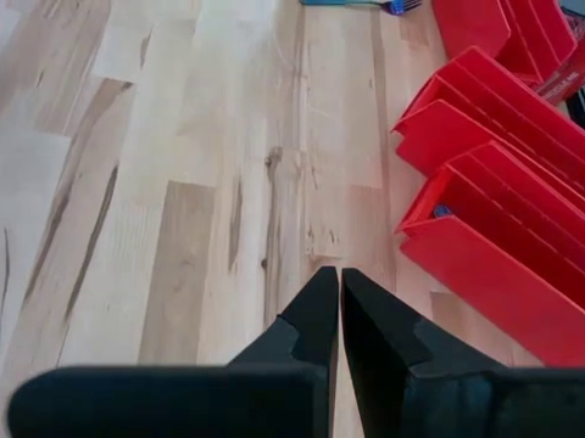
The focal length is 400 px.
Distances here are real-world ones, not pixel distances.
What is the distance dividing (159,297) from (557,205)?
357 mm

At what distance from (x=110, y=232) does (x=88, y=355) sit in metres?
0.10

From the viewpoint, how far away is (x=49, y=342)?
11.58 inches

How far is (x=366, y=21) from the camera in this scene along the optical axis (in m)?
0.52

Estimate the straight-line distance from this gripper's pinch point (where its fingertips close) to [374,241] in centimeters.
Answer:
29.8

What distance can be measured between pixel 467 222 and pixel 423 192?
72 millimetres

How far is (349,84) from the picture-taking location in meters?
0.47

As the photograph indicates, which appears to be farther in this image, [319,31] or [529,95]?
[319,31]

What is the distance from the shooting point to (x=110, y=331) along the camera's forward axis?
307 millimetres

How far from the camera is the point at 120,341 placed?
306 millimetres

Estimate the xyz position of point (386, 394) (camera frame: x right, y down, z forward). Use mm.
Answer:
(16, 30, 68)

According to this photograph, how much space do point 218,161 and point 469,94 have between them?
0.28 meters

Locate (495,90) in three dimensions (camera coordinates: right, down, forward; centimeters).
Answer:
(21.7, -13.7, 41.4)

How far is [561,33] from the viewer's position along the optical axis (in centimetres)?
47.1

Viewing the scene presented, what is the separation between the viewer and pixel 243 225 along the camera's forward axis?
0.37 m

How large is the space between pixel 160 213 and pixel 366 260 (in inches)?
7.78

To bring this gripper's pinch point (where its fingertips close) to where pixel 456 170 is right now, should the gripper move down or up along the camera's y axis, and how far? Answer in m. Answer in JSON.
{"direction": "up", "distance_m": 0.066}

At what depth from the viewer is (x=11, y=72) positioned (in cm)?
36.6

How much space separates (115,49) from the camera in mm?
404

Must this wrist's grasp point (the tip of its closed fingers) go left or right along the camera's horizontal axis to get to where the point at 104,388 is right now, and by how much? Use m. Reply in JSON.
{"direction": "left", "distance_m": 0.030}

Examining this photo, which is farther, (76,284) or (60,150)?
(60,150)

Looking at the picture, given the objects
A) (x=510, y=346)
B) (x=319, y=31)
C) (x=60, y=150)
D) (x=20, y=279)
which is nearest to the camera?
(x=20, y=279)

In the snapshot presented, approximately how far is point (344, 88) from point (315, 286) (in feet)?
1.37

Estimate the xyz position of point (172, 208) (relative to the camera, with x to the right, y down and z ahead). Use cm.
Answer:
(-10.7, -0.9, 35.6)

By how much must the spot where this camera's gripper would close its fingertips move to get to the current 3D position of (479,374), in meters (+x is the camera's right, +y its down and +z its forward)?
(0.006, -0.002, -0.069)

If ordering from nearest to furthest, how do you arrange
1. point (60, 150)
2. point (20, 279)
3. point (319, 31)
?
1. point (20, 279)
2. point (60, 150)
3. point (319, 31)
